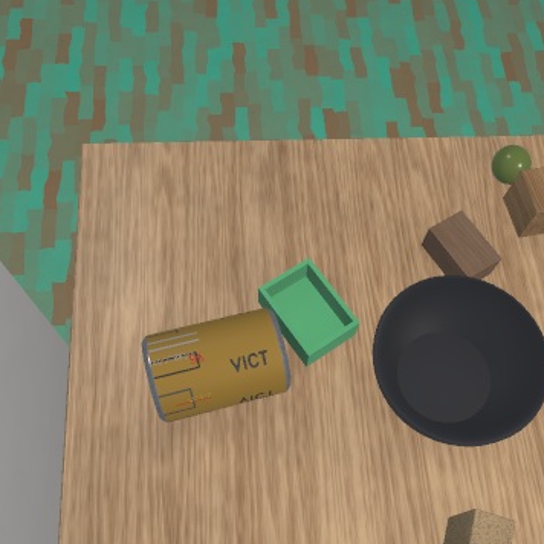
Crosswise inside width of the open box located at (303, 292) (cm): 4.8
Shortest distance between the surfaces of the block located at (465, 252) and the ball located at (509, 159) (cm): 7.0
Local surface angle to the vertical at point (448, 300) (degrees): 29
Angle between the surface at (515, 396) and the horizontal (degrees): 57
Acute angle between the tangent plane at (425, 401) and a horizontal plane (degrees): 0
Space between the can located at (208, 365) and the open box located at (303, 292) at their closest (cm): 0.7
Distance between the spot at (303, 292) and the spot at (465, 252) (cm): 15.8
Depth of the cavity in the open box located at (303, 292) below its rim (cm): 2.5
